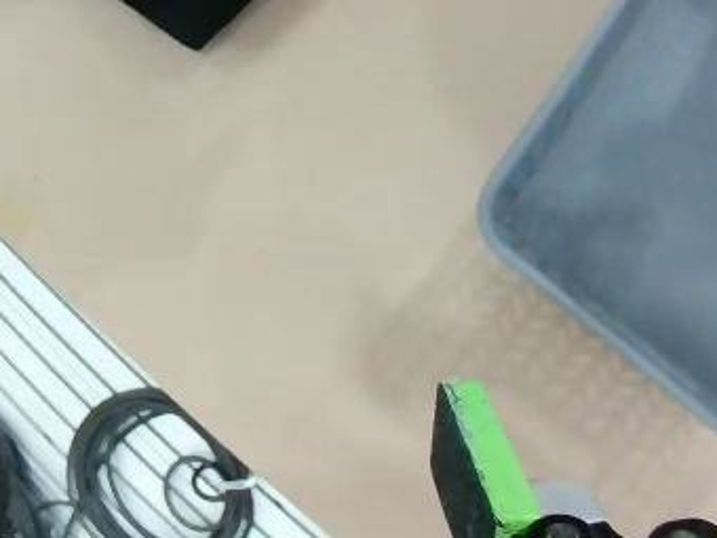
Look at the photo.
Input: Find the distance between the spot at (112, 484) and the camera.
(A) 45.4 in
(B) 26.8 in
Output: (B) 26.8 in
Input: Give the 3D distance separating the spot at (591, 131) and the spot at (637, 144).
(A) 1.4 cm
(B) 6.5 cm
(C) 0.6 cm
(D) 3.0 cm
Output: (D) 3.0 cm
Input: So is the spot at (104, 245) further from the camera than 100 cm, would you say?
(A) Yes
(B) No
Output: (B) No
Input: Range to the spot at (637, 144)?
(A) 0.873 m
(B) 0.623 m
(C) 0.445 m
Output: (C) 0.445 m
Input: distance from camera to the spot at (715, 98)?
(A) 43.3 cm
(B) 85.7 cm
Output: (A) 43.3 cm
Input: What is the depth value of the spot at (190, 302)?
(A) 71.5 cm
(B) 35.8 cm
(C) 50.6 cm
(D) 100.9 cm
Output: (C) 50.6 cm
